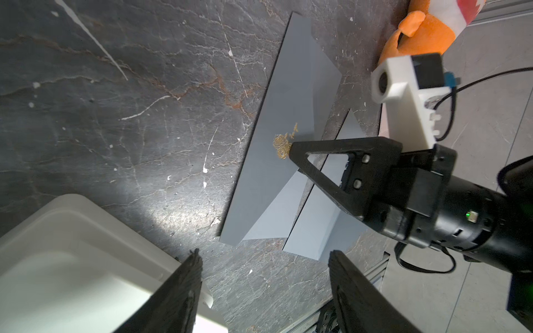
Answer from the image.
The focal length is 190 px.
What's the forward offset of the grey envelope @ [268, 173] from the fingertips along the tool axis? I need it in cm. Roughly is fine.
12 centimetres
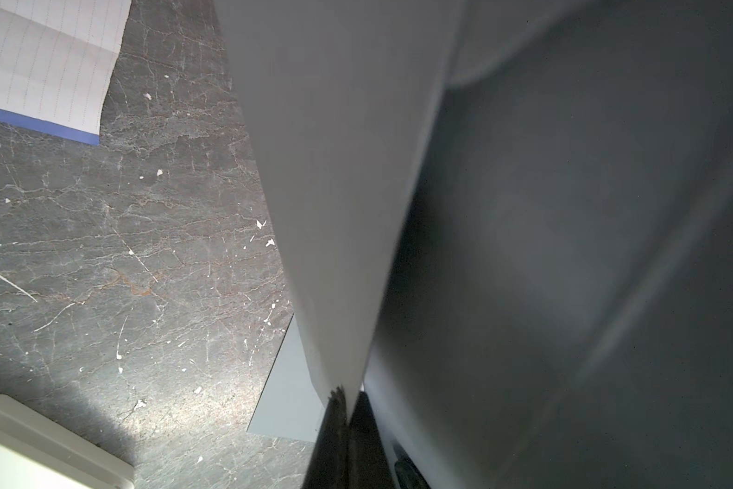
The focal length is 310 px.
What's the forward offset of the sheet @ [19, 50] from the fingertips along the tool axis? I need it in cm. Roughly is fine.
23 centimetres
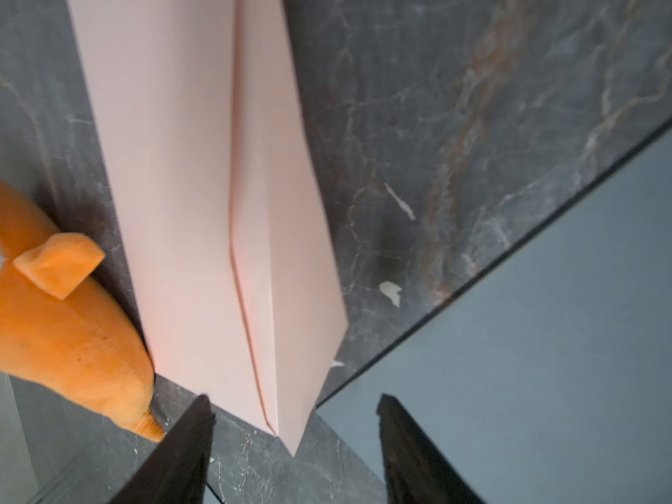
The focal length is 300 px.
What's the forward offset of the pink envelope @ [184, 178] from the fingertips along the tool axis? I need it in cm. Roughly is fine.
8 centimetres
